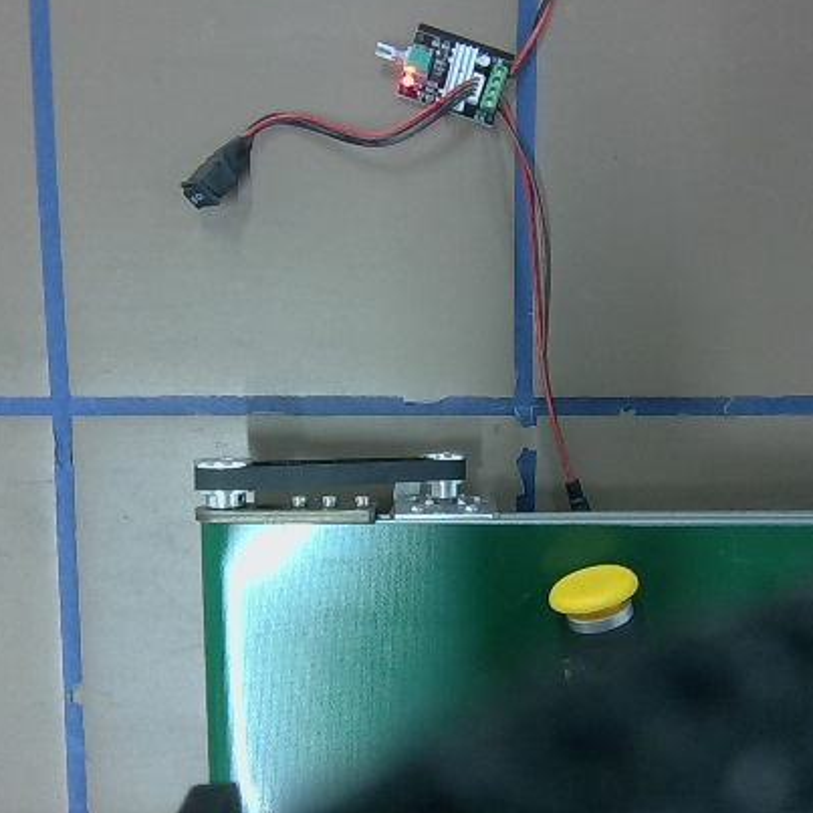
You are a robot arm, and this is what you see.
(1) Report the longest visible dimension of the yellow button.
Solution: 3.9 cm.
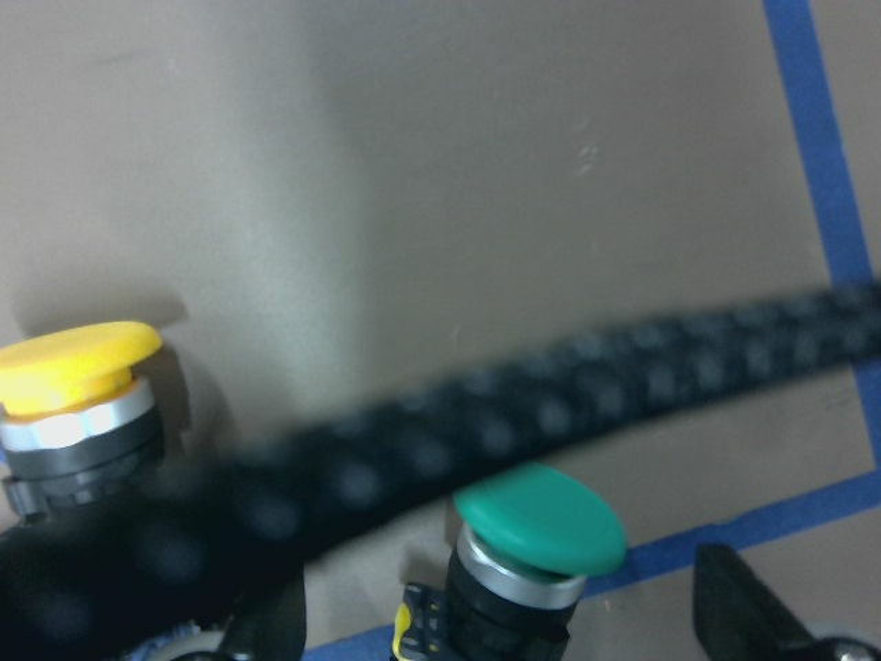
(2) Report the longest visible dimension of the green button at x=537, y=515.
Solution: 3.6 cm.
